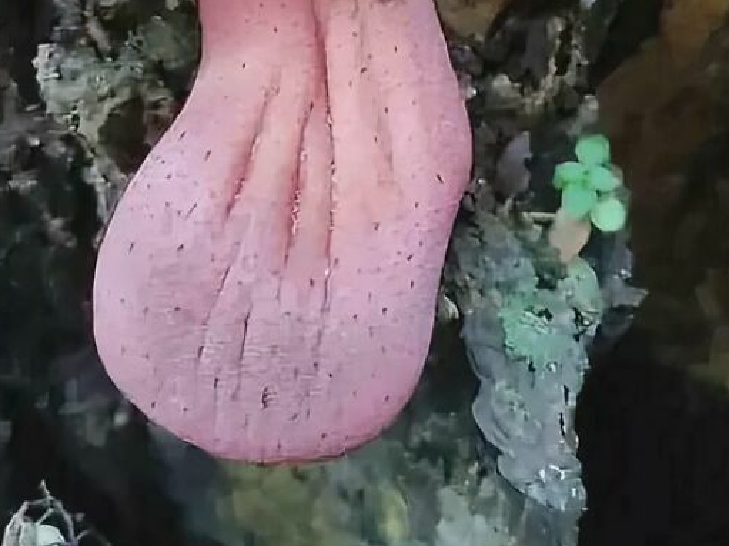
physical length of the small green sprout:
20 mm
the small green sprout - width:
13 mm
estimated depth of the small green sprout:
397 mm
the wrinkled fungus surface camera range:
352 mm
